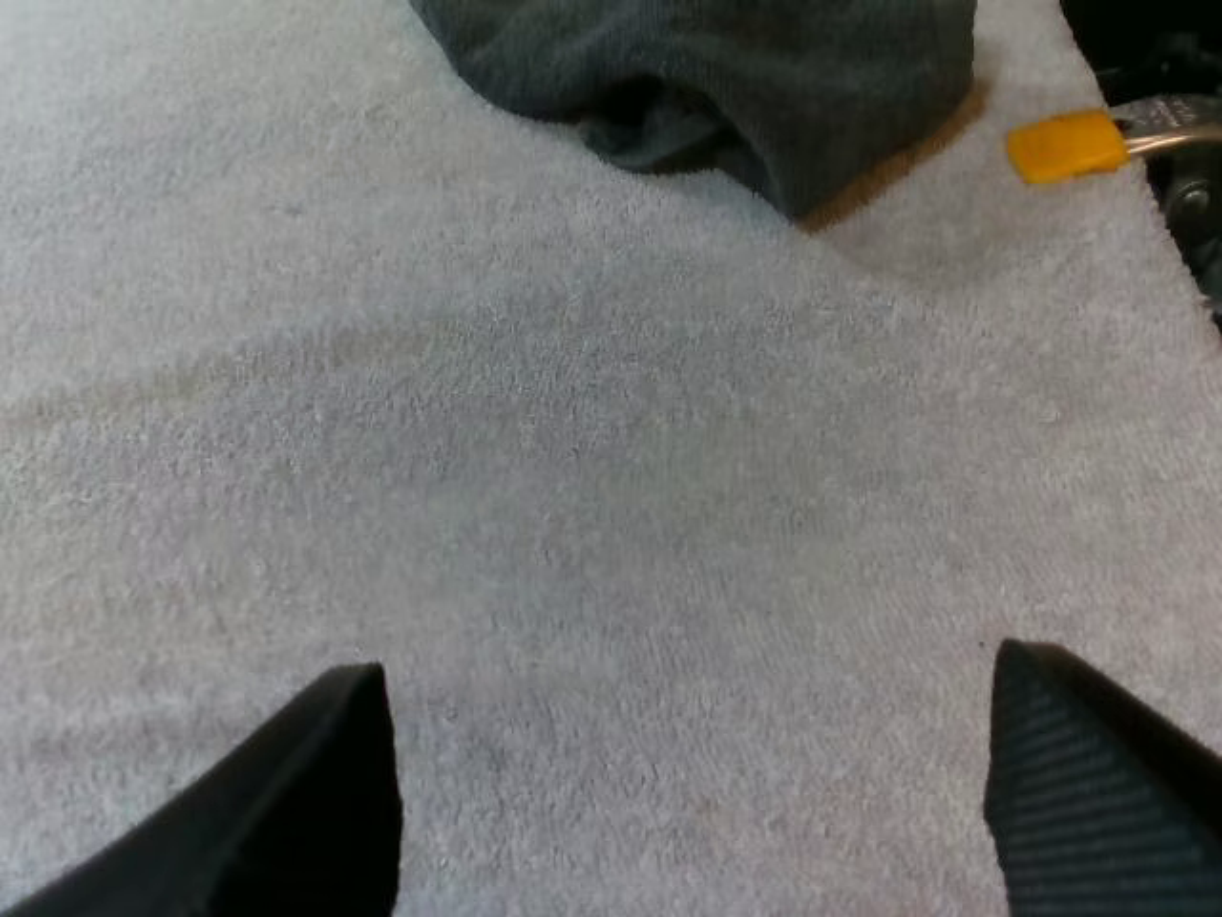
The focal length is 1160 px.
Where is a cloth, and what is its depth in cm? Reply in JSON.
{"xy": [791, 94], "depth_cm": 38.1}
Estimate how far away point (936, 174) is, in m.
0.399
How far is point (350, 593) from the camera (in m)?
0.336
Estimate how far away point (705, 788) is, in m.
0.283
